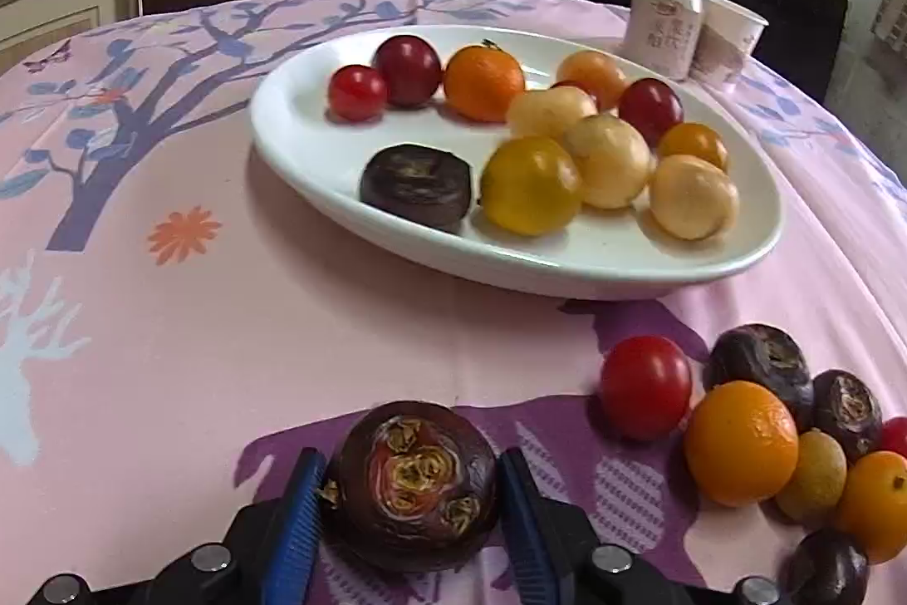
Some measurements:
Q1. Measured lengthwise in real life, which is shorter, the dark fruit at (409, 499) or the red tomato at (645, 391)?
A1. red tomato

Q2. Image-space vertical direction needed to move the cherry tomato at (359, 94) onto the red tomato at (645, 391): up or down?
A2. down

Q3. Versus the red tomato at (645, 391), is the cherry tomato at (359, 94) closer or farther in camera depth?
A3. farther

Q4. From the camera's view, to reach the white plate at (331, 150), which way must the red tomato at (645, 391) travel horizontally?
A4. left

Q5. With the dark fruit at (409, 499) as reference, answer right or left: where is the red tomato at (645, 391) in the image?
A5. right

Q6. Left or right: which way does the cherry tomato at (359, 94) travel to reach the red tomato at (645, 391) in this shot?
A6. right

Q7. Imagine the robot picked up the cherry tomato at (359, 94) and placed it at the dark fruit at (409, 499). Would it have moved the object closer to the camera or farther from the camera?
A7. closer

